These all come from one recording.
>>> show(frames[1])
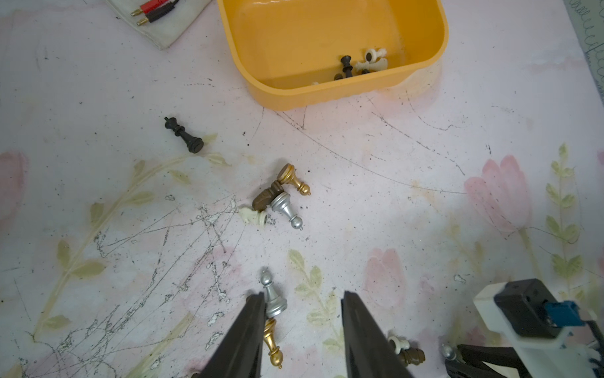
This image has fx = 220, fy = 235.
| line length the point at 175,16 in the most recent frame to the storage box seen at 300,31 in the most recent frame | 15.0 centimetres |
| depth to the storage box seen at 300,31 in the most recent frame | 28.4 centimetres |
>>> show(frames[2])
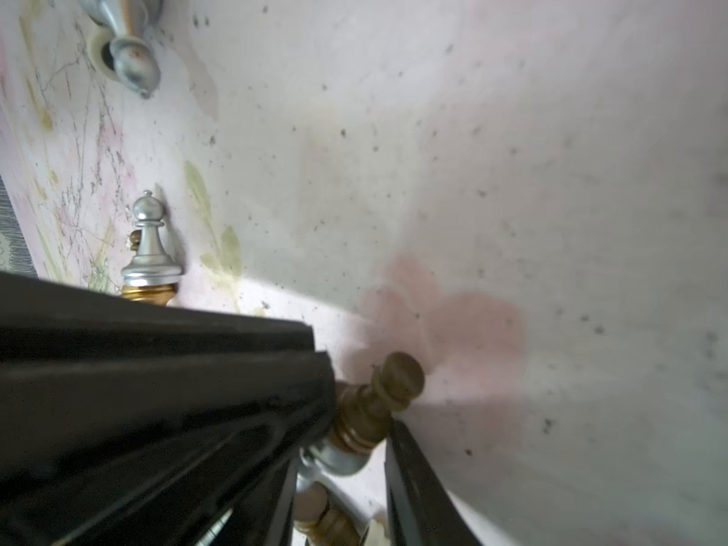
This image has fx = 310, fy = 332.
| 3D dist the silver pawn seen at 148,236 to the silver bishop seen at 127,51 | 7.5 centimetres |
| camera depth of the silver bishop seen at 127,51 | 8.9 centimetres |
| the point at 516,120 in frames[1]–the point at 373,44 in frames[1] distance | 24.3 centimetres |
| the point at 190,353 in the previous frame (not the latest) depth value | 23.5 centimetres |
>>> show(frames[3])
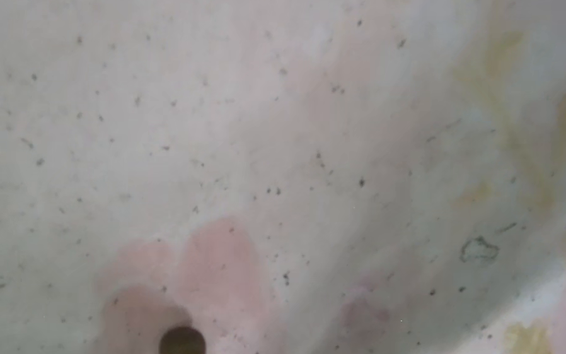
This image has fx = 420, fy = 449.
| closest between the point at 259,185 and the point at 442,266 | The point at 259,185 |
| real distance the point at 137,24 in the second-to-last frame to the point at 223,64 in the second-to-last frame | 3.2 centimetres |
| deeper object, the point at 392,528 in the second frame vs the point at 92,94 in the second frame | The point at 92,94 in the second frame |
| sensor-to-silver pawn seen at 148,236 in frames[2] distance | 13.8 centimetres |
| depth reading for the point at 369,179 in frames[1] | 28.4 centimetres |
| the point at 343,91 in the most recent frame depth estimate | 11.3 centimetres |
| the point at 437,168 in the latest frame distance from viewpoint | 13.9 centimetres |
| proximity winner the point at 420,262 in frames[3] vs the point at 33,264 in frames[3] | The point at 33,264 in frames[3] |
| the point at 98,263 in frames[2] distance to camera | 23.4 centimetres |
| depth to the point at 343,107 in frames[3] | 11.5 centimetres |
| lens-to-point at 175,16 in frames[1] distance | 26.1 centimetres |
